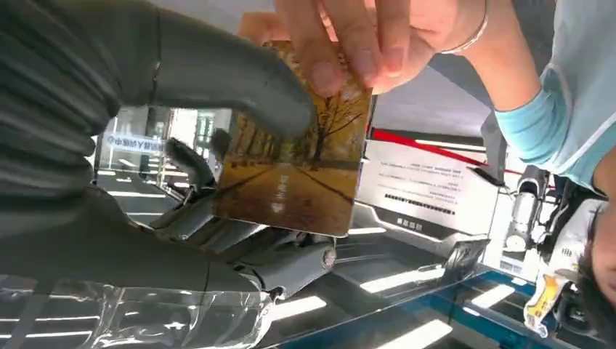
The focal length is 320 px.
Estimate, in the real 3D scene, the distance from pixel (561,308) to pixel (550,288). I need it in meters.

I'd say 0.13 meters.

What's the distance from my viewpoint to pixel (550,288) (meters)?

Maybe 1.49 meters.

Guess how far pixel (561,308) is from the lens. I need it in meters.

Maybe 1.51 meters.

